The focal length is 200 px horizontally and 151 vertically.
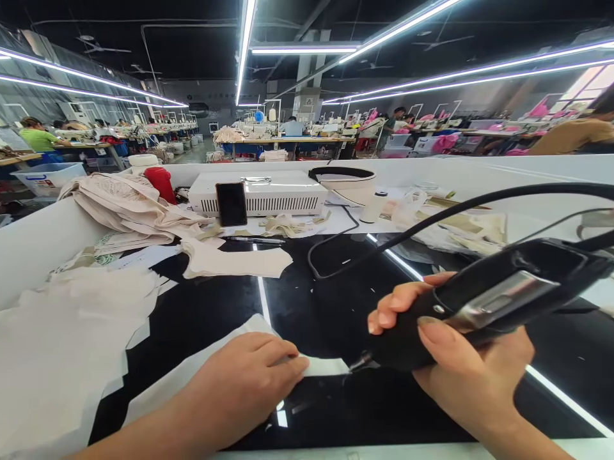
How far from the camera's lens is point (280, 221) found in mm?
545

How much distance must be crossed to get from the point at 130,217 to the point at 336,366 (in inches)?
20.75

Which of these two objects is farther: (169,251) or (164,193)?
(164,193)

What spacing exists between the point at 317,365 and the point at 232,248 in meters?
0.291

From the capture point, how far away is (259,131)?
2742 mm

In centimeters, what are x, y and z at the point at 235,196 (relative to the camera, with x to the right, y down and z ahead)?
(-19.2, -12.4, 50.8)

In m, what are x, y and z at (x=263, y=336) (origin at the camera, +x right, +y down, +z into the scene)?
(-0.051, 0.165, 0.228)

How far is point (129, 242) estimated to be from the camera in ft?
1.220

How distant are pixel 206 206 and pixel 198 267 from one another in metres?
0.271

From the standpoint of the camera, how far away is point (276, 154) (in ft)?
8.551

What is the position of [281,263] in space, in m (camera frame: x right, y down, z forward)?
(-0.053, 0.091, 0.405)

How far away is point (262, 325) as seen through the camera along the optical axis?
0.279 meters

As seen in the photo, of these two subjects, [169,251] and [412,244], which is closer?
[169,251]

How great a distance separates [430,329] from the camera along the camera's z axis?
14.9cm

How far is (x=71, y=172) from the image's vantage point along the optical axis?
1300 mm

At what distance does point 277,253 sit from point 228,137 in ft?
9.586

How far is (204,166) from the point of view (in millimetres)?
683

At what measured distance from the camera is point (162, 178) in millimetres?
498

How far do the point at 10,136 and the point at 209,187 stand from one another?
8.517 ft

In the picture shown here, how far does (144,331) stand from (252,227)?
1.233 feet
